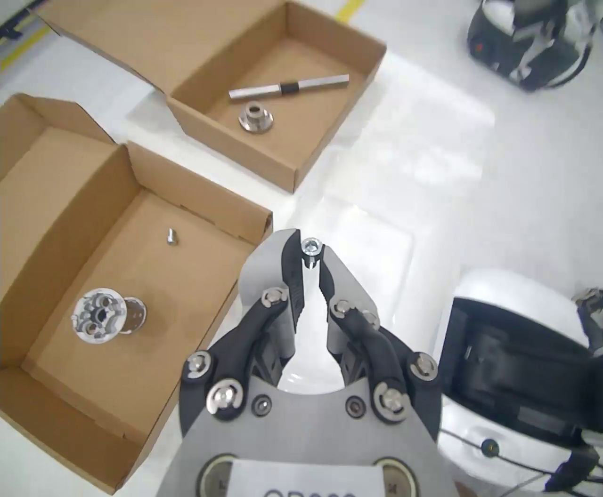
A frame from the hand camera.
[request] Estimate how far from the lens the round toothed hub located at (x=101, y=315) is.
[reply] 23.8 centimeters
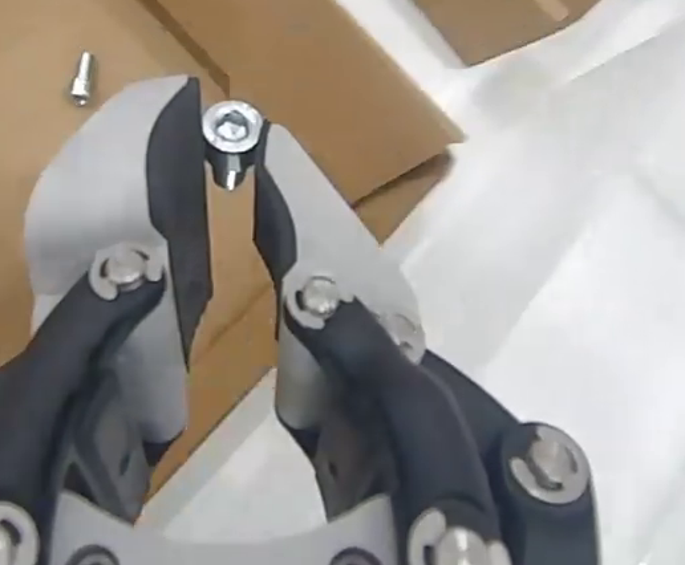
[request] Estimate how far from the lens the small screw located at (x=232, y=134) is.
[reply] 12.9 centimeters
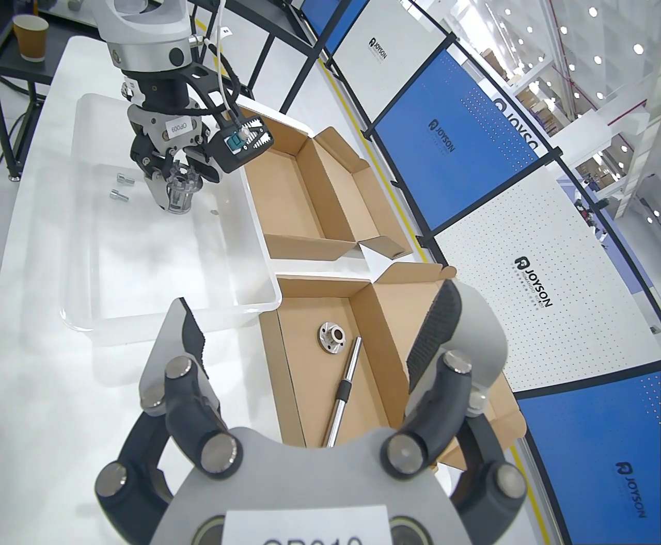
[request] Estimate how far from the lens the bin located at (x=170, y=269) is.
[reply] 33.5 centimeters
